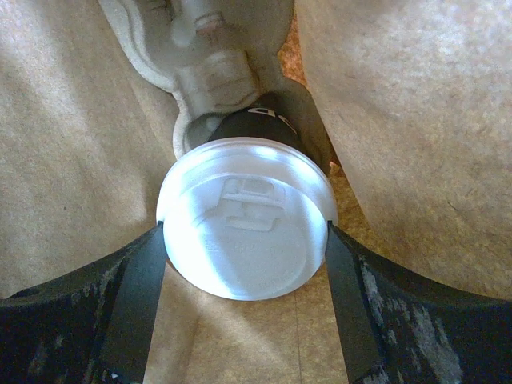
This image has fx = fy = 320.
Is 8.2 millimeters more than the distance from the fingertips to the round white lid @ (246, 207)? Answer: nope
